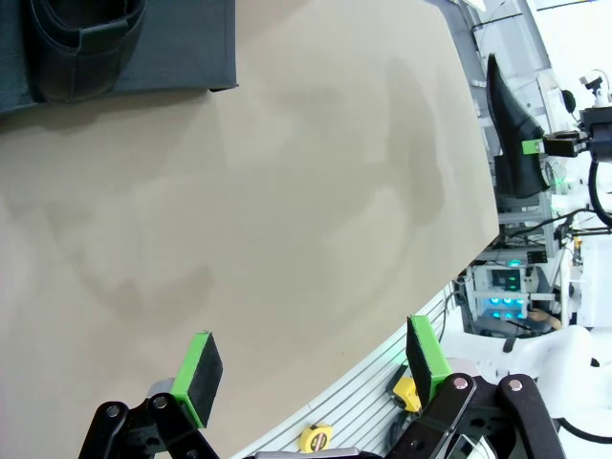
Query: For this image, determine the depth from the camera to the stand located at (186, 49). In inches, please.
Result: Approx. 9.5 in.
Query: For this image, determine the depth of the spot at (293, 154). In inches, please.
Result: Approx. 15.4 in.
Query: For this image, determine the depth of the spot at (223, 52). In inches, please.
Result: Approx. 10.3 in.
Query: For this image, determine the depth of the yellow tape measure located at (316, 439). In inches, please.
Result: Approx. 21.5 in.
